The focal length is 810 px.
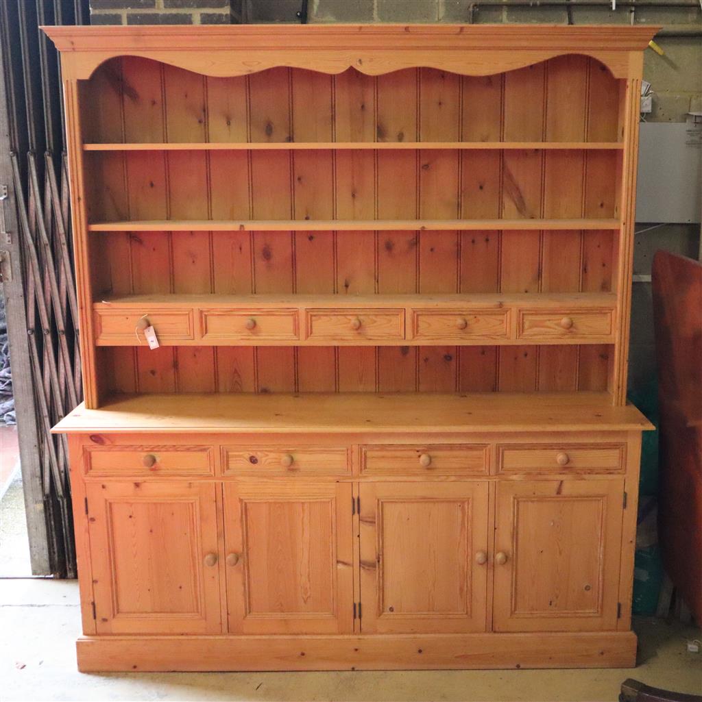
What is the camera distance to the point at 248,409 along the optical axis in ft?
8.80

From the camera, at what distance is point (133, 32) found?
2461 mm

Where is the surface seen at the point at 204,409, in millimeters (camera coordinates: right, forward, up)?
(-487, 2689, -196)

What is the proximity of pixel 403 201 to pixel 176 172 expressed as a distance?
79 cm

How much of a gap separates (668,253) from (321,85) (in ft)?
4.20

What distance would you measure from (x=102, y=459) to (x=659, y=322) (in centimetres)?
188

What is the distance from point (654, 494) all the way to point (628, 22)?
1714 millimetres

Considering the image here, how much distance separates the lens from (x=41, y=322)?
10.0 ft

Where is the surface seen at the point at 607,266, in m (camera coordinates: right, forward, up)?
(0.90, 2.84, 0.30)

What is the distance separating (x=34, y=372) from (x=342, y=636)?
152cm

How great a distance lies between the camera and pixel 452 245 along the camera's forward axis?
2832 millimetres

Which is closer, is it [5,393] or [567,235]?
[567,235]

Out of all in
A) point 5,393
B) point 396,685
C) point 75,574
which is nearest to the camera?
point 396,685

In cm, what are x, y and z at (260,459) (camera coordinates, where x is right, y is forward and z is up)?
(-28, 254, -34)

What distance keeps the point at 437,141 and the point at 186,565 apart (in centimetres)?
165

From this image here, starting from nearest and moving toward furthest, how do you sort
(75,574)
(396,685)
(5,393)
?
(396,685)
(75,574)
(5,393)

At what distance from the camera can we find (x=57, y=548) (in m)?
3.21

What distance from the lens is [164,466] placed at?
2547 mm

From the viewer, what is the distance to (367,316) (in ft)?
8.67

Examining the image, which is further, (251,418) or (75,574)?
(75,574)

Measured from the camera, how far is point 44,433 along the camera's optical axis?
3.13 metres

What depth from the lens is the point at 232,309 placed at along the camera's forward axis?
264 centimetres
